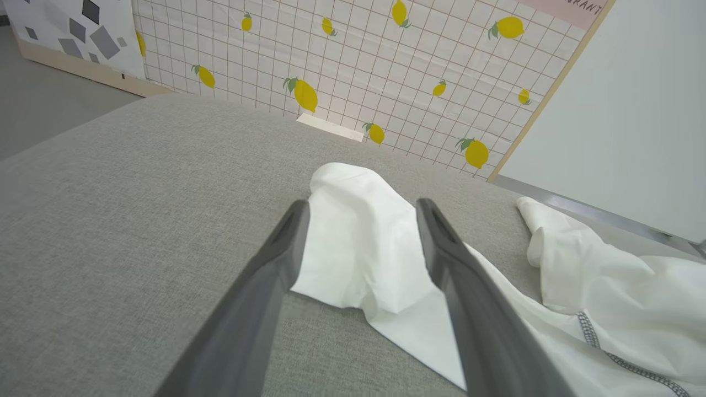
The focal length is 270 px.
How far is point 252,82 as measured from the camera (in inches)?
33.38

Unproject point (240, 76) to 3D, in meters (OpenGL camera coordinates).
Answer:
(-0.344, 0.351, -0.843)

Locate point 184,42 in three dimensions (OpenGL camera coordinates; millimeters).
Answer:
(-504, 444, -808)

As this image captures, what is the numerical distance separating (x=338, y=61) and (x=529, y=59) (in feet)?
1.644

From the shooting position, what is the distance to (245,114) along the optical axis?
37.0 cm

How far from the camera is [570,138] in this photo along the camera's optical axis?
95.0 cm

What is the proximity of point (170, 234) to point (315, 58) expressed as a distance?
0.711m

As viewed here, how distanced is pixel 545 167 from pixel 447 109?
53.9 centimetres

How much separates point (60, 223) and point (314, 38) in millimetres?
725

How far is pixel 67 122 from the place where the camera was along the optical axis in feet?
2.485

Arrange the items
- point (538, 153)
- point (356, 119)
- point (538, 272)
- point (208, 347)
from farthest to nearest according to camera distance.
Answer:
point (538, 153), point (356, 119), point (538, 272), point (208, 347)

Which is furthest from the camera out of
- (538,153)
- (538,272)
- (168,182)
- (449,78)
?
(538,153)

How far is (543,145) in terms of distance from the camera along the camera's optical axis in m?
0.981

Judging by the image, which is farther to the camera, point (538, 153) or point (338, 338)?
point (538, 153)

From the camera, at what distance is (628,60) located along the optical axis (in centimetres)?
78.6

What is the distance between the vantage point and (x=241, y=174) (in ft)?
0.864

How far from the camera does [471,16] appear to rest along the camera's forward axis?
0.658m

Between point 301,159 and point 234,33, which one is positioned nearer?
point 301,159

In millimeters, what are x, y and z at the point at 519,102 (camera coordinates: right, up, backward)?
(469, 242, -750)

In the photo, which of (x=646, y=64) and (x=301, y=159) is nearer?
(x=301, y=159)

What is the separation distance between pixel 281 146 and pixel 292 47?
57.7 cm

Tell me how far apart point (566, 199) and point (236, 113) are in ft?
4.159

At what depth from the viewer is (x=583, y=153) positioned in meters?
0.972
